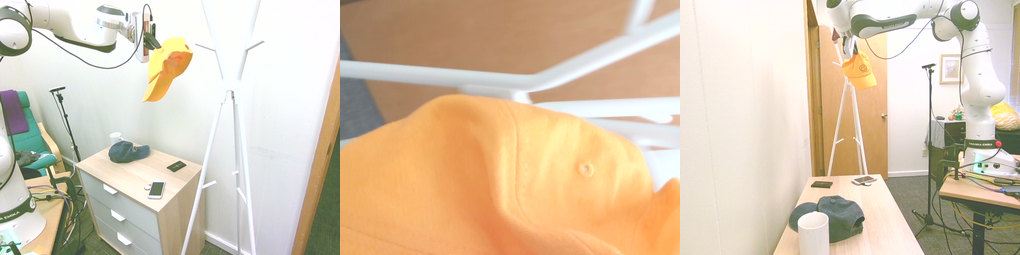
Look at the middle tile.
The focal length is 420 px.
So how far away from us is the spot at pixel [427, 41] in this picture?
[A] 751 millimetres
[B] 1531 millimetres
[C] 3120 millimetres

B

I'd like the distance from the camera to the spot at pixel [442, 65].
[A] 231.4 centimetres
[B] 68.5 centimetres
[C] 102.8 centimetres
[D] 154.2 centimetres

D

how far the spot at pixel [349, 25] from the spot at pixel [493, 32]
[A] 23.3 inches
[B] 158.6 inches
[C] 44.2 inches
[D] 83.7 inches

A

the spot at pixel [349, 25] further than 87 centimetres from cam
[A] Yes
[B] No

A

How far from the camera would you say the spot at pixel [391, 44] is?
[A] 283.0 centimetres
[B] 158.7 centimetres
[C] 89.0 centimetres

B

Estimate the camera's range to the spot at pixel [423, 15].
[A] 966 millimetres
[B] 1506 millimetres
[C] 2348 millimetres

B

